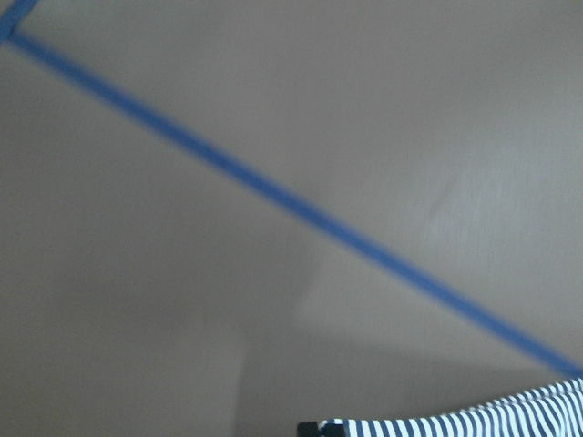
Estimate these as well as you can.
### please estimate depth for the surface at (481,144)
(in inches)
I'd say 10.7 inches.

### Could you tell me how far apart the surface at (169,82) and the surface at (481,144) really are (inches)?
Around 7.7 inches, point to point.

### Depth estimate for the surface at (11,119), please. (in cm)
Close to 21.7 centimetres.

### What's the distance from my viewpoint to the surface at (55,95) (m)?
0.227 metres.

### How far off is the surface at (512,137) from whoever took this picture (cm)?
27.6 centimetres from the camera.

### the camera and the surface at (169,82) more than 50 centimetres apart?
no

